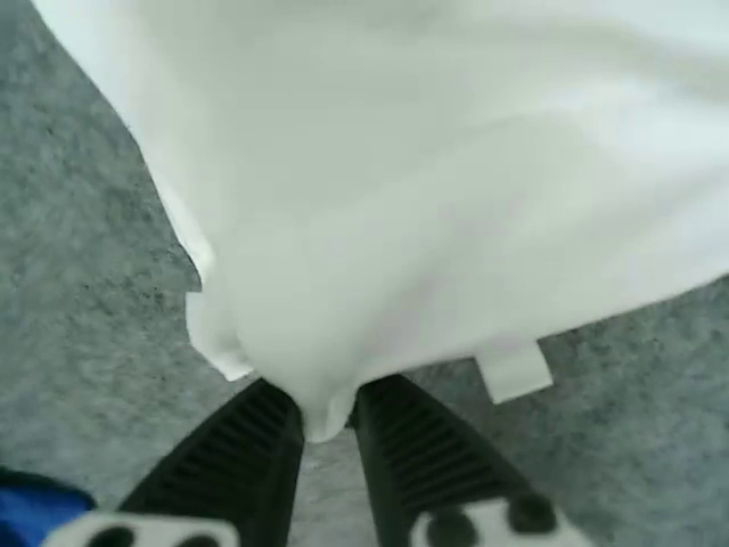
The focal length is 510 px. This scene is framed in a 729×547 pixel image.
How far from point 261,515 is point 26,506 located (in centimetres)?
15.8

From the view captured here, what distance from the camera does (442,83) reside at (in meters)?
0.137

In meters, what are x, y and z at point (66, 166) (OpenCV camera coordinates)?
(-0.088, -0.032, 0.154)

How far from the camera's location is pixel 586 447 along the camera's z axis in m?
0.191

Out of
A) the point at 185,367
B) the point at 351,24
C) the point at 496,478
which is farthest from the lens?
the point at 185,367

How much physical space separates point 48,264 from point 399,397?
0.406 ft

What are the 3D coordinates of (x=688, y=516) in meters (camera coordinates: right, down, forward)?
(0.128, 0.095, 0.202)

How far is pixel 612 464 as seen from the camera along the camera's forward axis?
19.3 cm

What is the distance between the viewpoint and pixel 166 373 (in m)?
0.178

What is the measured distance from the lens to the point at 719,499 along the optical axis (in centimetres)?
20.0

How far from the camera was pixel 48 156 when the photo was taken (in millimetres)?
153

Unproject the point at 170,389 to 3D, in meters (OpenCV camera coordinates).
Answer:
(-0.068, 0.040, 0.181)

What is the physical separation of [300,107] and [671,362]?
0.491ft

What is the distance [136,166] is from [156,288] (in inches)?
1.54

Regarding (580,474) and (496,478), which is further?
(580,474)

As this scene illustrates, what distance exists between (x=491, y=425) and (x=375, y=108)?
119 mm

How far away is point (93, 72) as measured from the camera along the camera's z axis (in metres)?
0.141

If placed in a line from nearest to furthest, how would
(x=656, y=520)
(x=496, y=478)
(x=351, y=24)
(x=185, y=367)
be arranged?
(x=496, y=478) → (x=351, y=24) → (x=185, y=367) → (x=656, y=520)

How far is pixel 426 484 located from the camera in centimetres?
8.7

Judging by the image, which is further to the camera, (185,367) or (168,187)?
(185,367)

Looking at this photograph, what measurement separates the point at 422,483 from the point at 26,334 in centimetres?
15.0

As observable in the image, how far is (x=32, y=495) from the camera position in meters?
0.189

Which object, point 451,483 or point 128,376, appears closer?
point 451,483
